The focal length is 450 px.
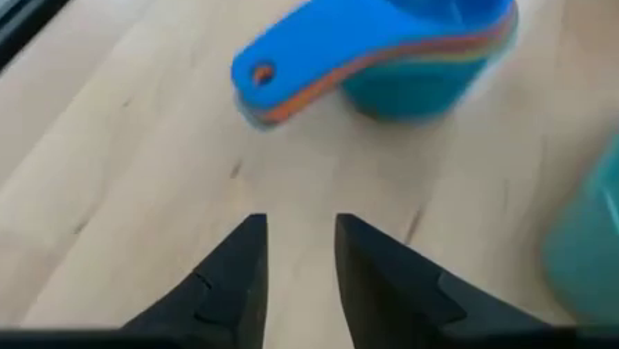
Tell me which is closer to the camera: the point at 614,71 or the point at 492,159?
the point at 492,159

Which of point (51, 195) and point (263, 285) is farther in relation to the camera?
point (51, 195)

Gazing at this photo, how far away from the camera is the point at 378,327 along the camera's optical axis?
0.082 metres

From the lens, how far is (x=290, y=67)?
17.8 cm

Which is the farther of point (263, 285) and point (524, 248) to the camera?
point (524, 248)

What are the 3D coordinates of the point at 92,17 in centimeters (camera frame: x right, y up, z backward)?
(-12.7, 9.2, -24.4)

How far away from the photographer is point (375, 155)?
227mm

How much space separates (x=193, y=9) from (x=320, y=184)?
0.133m

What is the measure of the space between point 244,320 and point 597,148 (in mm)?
248

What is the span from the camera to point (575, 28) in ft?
0.943

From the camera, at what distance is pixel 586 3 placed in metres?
0.299

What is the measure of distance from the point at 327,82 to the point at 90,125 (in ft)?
0.402

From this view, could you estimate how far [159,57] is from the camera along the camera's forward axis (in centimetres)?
23.7

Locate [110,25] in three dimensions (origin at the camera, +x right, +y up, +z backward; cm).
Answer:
(-11.5, 8.6, -24.3)

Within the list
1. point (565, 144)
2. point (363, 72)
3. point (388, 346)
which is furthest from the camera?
point (565, 144)

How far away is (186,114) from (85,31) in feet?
0.274

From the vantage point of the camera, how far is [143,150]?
0.211 meters

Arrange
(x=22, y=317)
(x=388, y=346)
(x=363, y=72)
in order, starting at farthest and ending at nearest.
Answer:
(x=363, y=72) > (x=22, y=317) > (x=388, y=346)

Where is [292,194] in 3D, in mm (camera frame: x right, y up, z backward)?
(-9, -9, -212)

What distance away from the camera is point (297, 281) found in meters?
0.194

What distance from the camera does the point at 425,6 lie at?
0.687 ft

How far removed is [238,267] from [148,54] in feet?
0.653
